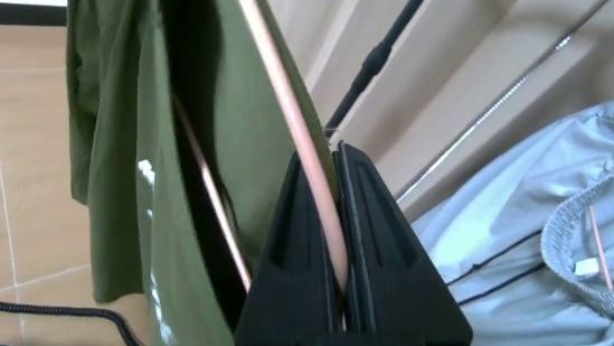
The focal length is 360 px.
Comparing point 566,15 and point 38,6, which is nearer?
point 566,15

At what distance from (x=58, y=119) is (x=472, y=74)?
1246mm

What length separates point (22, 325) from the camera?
0.84 metres

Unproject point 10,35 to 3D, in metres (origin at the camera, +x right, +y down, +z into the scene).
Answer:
(-1.095, -0.508, 1.311)

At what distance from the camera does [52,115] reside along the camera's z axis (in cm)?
118.9

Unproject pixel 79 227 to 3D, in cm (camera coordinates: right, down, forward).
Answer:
(-64.6, 15.6, 102.3)

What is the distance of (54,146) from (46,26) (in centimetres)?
60.7

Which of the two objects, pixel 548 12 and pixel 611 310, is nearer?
pixel 611 310

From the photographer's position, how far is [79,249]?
3.251 ft

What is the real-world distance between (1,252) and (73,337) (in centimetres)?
30.0

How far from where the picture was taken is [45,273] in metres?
0.93

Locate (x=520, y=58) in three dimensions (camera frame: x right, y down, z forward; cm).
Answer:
(31.8, -17.0, 54.3)

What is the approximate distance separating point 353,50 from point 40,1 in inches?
51.79

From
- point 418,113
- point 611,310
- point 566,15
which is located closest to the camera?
point 611,310

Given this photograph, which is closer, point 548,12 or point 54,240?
point 548,12

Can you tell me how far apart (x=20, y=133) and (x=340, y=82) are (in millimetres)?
1005

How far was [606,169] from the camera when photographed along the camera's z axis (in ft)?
1.23

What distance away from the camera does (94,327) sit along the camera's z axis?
886 millimetres

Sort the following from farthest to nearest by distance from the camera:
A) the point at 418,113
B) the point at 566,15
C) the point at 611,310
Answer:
the point at 418,113, the point at 566,15, the point at 611,310

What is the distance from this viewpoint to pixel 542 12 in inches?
20.21

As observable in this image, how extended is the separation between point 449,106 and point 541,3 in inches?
7.94

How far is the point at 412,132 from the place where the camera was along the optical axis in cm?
74.3

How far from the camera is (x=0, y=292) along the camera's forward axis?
868mm
